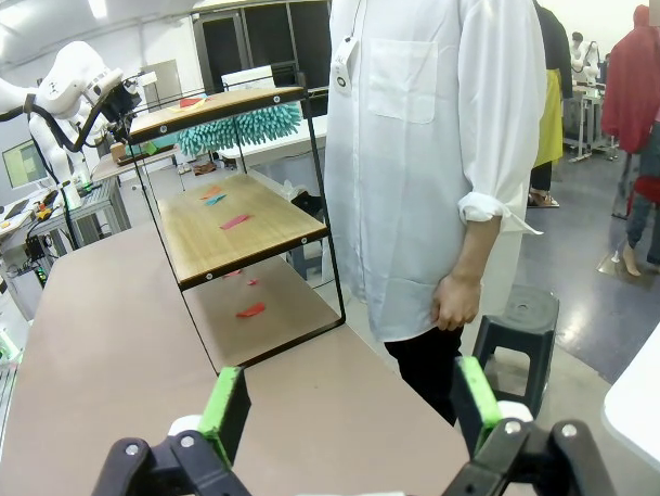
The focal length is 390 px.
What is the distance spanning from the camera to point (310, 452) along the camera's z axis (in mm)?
389

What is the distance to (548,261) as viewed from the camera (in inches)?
79.34

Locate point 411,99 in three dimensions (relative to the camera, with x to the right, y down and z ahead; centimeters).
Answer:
(12.8, -23.6, 58.0)

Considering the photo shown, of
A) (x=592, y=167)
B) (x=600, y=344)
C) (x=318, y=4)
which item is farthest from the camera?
(x=318, y=4)

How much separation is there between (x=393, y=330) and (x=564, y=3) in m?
5.206

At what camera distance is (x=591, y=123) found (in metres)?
3.536

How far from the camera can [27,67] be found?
402.5cm

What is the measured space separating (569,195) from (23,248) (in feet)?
13.618

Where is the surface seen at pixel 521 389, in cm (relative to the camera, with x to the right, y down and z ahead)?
(72.5, 52.9, 128.1)

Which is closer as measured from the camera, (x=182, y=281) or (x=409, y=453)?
(x=409, y=453)

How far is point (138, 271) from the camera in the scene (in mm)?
844

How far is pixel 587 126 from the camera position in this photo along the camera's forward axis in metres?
3.577

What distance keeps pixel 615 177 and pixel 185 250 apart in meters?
3.886

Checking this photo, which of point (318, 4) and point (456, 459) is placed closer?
point (456, 459)

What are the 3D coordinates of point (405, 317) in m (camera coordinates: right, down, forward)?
(0.150, 0.137, 0.753)

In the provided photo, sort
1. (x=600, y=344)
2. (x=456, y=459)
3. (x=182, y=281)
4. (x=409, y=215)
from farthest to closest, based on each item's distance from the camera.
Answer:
(x=600, y=344), (x=409, y=215), (x=182, y=281), (x=456, y=459)

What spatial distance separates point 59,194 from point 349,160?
8.771ft

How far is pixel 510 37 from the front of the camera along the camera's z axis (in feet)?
1.497

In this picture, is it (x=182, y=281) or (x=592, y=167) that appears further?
(x=592, y=167)

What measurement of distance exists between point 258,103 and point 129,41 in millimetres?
6185

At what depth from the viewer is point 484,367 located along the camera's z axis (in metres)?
1.334

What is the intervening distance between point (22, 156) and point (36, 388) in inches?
114.50

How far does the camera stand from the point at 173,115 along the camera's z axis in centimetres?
38.2
